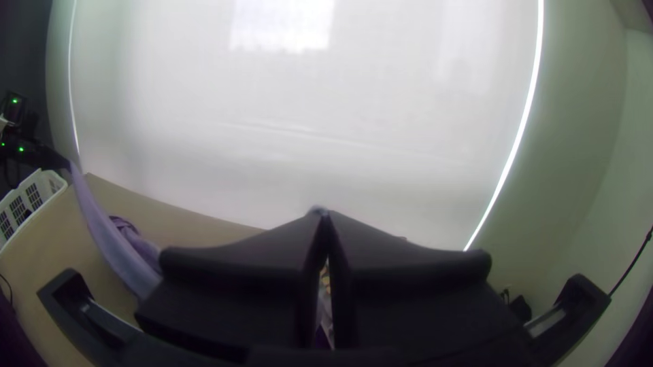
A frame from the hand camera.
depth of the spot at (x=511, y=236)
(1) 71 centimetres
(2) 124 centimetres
(1) 71 centimetres
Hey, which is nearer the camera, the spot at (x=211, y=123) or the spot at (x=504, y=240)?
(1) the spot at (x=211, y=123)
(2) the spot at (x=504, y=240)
(1) the spot at (x=211, y=123)
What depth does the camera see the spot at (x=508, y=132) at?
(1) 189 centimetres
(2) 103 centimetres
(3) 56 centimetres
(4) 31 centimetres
(3) 56 centimetres
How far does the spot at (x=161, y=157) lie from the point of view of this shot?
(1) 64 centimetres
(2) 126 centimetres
(1) 64 centimetres
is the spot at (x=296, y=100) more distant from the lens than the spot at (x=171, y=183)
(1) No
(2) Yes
(1) No
